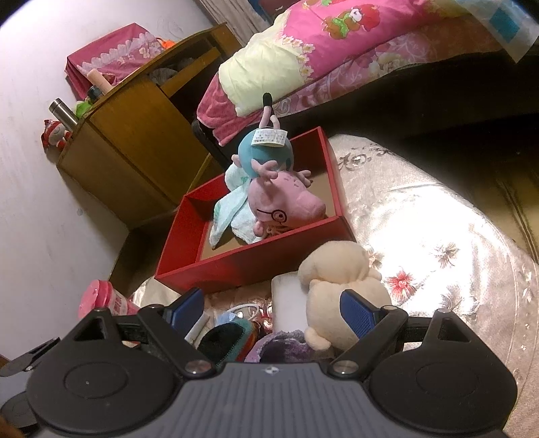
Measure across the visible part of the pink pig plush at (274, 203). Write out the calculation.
Real size ≈ 8.2 cm
Edge pixels: (251, 210), (312, 193)
Apparent size = √((312 - 251)² + (210 - 193)²) = 63 px
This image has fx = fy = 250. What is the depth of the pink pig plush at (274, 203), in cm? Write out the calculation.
Distance from the camera = focal length · real size / apparent size = 250 · 8.2 / 63 = 32.5 cm
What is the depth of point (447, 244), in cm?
21.8
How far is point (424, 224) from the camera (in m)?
0.246
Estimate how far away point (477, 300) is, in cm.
17.2
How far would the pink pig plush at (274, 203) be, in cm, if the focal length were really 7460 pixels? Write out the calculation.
Distance from the camera = focal length · real size / apparent size = 7460 · 8.2 / 63 = 971.0 cm
